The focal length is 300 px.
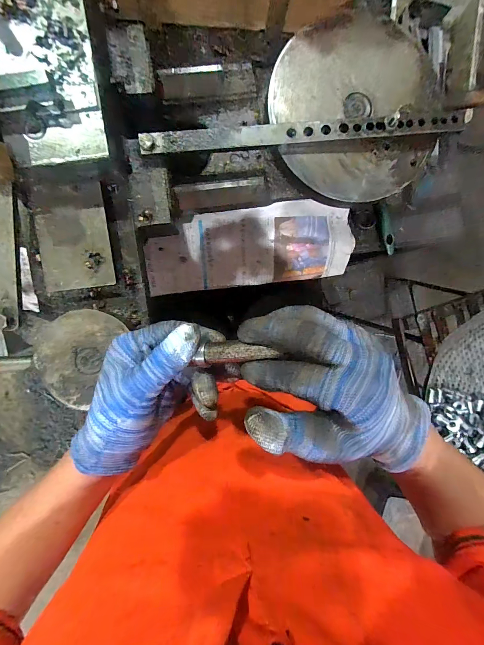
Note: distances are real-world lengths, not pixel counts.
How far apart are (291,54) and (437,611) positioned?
18.06 inches

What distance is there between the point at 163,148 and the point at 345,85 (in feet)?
0.66

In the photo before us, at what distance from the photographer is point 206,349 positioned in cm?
21.5

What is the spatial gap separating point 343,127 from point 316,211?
130 millimetres

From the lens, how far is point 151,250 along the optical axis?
42.9 centimetres

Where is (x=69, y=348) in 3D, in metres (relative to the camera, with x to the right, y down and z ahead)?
(-0.169, 0.025, 0.296)

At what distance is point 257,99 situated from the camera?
0.34m

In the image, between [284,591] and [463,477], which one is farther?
[463,477]

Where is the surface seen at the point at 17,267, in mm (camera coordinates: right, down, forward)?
(-210, -51, 284)

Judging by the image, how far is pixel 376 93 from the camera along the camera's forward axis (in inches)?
12.68

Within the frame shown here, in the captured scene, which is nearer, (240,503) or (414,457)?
(414,457)

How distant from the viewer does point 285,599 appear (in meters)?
0.16

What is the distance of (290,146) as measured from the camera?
0.32 m

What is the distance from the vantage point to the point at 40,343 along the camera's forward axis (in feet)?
0.97

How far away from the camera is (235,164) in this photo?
35.5 cm

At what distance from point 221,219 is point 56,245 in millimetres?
210

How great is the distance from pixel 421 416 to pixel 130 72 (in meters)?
0.41

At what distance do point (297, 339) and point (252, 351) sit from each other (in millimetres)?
36

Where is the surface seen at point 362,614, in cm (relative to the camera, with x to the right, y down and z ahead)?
(6.2, 15.1, 15.7)

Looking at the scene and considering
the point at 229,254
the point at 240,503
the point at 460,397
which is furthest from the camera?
the point at 460,397

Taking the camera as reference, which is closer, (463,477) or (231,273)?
(463,477)

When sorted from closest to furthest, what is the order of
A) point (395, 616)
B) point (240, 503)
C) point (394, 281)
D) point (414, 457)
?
1. point (395, 616)
2. point (414, 457)
3. point (240, 503)
4. point (394, 281)

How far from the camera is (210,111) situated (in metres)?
0.35
